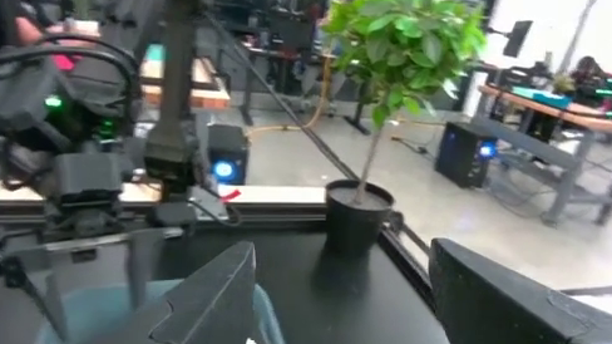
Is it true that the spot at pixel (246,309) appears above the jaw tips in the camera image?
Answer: no
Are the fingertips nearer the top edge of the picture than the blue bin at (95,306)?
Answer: yes
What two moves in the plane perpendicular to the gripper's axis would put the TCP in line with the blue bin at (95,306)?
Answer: left 23.1 centimetres; down 19.9 centimetres
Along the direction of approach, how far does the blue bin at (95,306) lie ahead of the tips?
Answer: 24.5 centimetres
